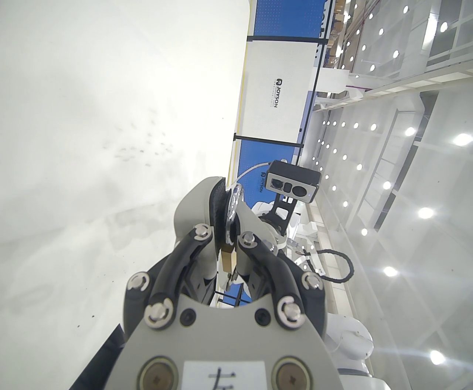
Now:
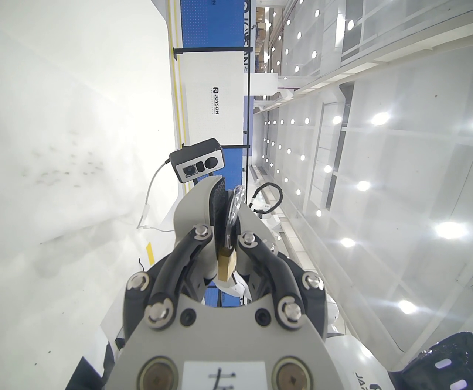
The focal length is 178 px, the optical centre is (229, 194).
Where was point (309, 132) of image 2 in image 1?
[373, 140]
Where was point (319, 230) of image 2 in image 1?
[360, 250]
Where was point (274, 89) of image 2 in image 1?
[341, 86]
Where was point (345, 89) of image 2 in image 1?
[426, 98]
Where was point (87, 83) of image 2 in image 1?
[172, 62]
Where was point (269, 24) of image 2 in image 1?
[349, 16]
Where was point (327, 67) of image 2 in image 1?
[409, 70]
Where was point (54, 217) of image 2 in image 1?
[124, 192]
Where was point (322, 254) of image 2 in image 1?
[357, 277]
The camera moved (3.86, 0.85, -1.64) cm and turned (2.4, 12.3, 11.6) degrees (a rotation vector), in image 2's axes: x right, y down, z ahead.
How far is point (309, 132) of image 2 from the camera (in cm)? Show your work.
Match in image 1: (373, 140)
Lens distortion: too large to triangulate
Depth by eye ≈ 912.9 cm
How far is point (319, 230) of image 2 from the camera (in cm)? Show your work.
Match in image 1: (360, 250)
Lens distortion: small
Without the rotation = (360, 250) rotated by (-2.4, -12.3, -11.6) degrees = (317, 230)
Parallax in x = 317 - 319 = -2 px, too small to triangulate
Depth by eye ≈ 887.2 cm
